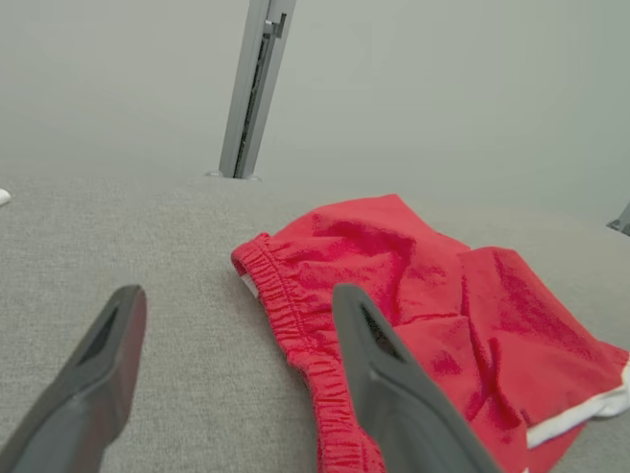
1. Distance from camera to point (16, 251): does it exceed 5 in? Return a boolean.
True
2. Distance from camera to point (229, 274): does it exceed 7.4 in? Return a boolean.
True
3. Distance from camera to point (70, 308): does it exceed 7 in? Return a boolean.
True
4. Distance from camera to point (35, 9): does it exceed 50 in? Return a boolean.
False
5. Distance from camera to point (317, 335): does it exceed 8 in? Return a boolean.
True
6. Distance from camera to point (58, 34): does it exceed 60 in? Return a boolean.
False
